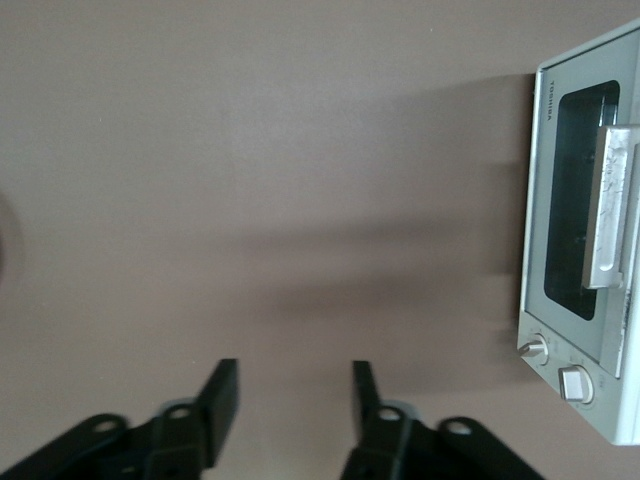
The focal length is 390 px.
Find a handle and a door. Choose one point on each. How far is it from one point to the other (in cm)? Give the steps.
Handle: pixel (612, 204), depth ≈ 31.1 cm
Door: pixel (575, 245), depth ≈ 39.1 cm
Difference across the image ≈ 4.1 cm
Depth difference = 39.1 − 31.1 = 8.0 cm
Total distance = √(difference across the image² + depth difference²) = √(4.1² + 8.0²) = 9.0 cm
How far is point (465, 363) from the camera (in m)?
0.543
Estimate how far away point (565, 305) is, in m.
0.408
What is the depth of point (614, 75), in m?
0.328
